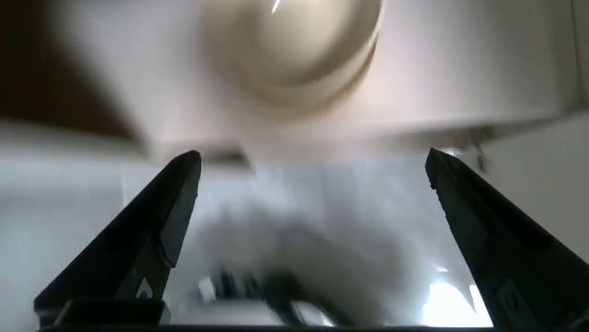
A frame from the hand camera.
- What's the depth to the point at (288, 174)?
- around 73.6 cm
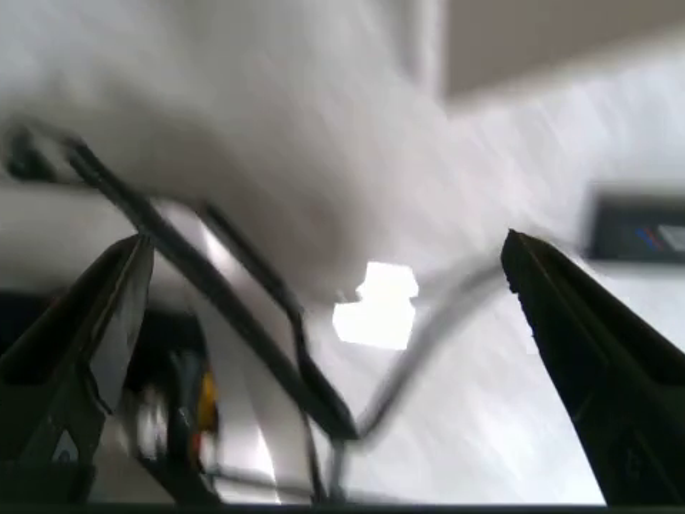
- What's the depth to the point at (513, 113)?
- around 64.9 cm
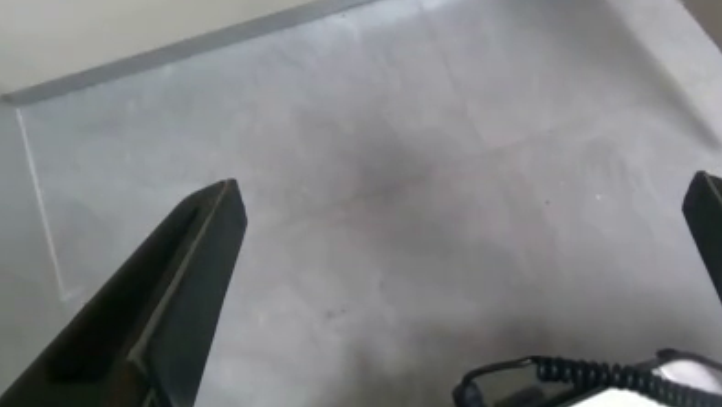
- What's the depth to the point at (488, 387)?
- around 51.3 cm
